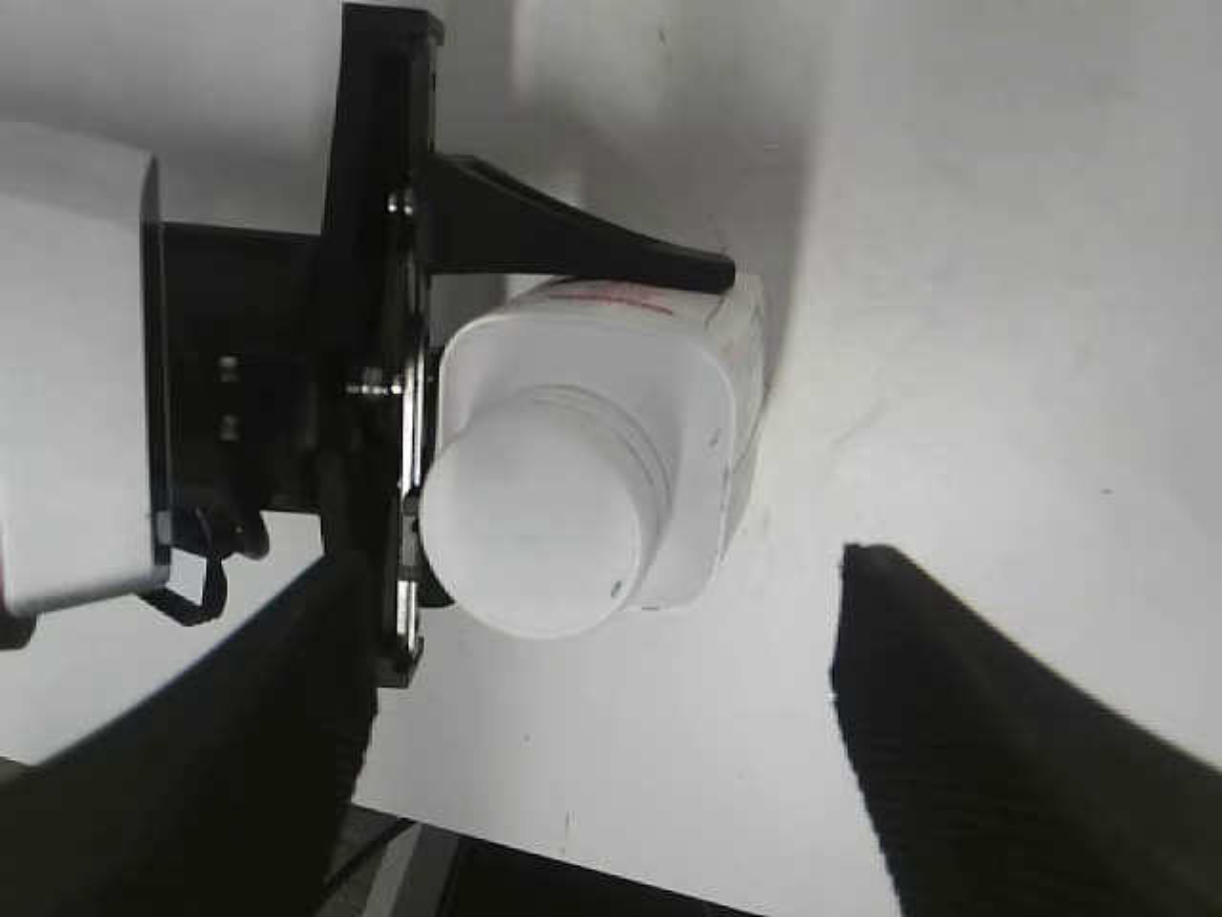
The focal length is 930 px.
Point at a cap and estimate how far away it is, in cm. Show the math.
Pixel: (541, 511)
Endpoints: (459, 604), (637, 426)
Span in pixels = √((637 − 459)² + (604 − 426)²) = 252 px
Real span ≈ 4.4 cm
Depth = focal length × real span ÷ span in pixels = 930 × 4.4 ÷ 252 = 16.2 cm
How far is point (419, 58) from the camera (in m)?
0.21
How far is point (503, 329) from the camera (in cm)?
18.0
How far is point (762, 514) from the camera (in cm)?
27.2
